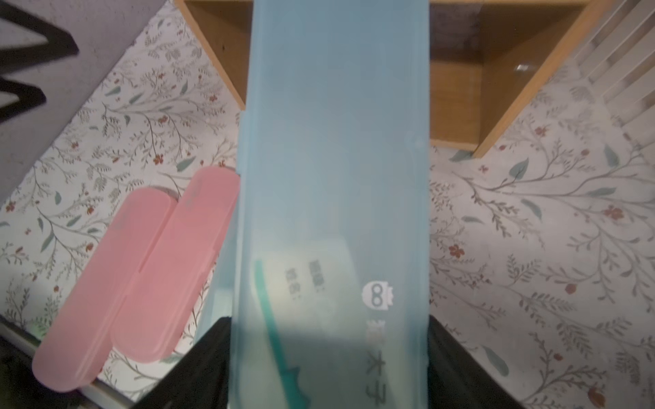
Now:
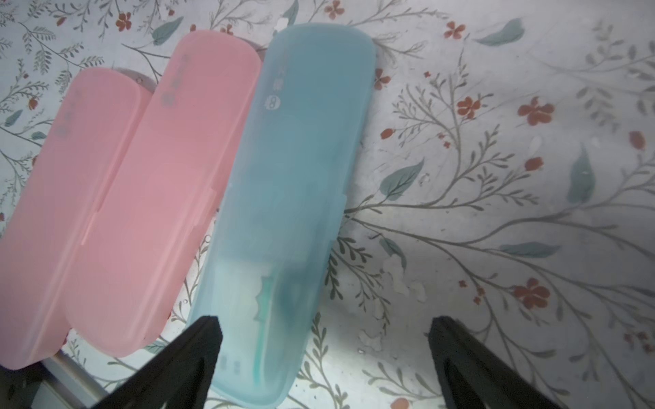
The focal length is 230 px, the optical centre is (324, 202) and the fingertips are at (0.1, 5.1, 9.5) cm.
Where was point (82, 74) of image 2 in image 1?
[132, 193]
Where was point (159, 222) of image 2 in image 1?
[180, 274]
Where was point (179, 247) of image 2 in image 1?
[191, 288]
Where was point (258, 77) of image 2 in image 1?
[239, 189]
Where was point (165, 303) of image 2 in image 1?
[180, 325]
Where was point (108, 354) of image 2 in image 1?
[137, 369]
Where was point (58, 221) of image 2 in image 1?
[110, 282]
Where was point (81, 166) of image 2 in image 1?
[129, 247]
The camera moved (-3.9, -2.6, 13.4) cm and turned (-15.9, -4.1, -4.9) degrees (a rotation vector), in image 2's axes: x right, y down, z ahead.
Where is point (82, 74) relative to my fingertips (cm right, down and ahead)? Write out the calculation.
Match in image 1: (132, 193)
Lens distortion: small
Corrected for the turn = (132, 193) rotated by (15.9, 4.1, 4.9) degrees = (152, 113)
Parallax in x = 152 − 82 = 70 px
Pixels from centre = 152 − 324 = -172 px
Depth = (focal length × move right − pixels from centre × move ahead) ÷ parallax = (230 × (-3.9) − (-172) × 13.4) ÷ 70 = (-897 − (-2304.8)) ÷ 70 = 1407.8 ÷ 70 = 20.1 cm
Right of the camera ≈ -21.3 cm
Down from the camera ≈ -10.5 cm
Offset = (right, down, depth) − fingertips = (-21.3, -10.5, 20.1) − (0.1, 5.1, 9.5) = (-21.4, -15.6, 10.6) cm
If I closed now, would that point be between the fingertips? no
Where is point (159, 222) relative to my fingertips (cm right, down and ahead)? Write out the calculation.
Match in image 1: (180, 274)
Lens distortion: small
Corrected for the turn = (180, 274) rotated by (15.9, 4.1, 4.9) degrees = (204, 196)
Parallax in x = 204 − 159 = 45 px
Pixels from centre = 204 − 324 = -120 px
Depth = (focal length × move right − pixels from centre × move ahead) ÷ parallax = (230 × (-3.9) − (-120) × 13.4) ÷ 45 = (-897 − (-1608)) ÷ 45 = 711 ÷ 45 = 15.8 cm
Right of the camera = (x − centre x) × depth ÷ focal length = (159 − 324) × 15.8 ÷ 230 = -11.3 cm
Down from the camera = (y − centre y) × depth ÷ focal length = (222 − 202) × 15.8 ÷ 230 = 1.4 cm
Offset = (right, down, depth) − fingertips = (-11.3, 1.4, 15.8) − (0.1, 5.1, 9.5) = (-11.4, -3.7, 6.3) cm
If I closed now, would that point be between the fingertips? no
